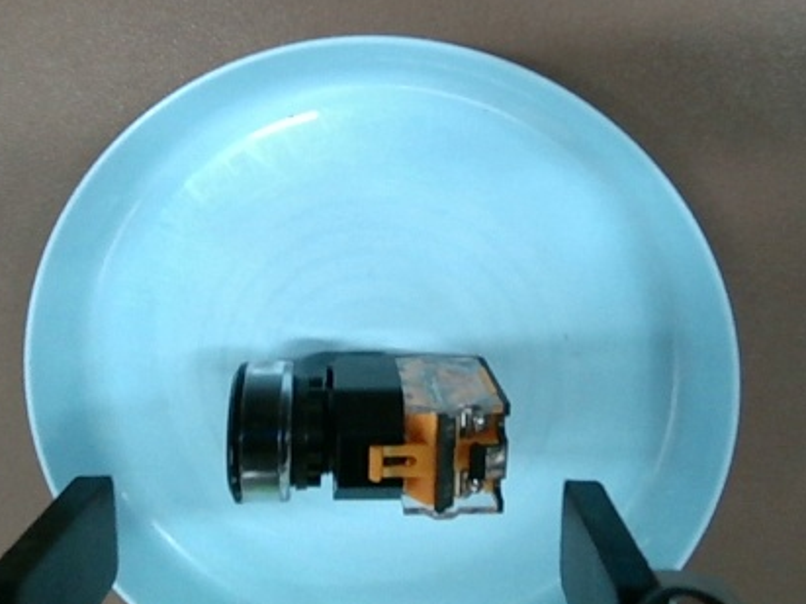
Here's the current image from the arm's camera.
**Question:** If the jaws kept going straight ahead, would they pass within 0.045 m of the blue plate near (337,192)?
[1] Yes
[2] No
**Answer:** [2]

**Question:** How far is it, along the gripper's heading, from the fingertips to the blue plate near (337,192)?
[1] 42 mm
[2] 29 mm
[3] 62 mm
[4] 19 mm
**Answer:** [1]

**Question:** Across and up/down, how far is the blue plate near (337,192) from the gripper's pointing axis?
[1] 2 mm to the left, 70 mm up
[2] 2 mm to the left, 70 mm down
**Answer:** [1]

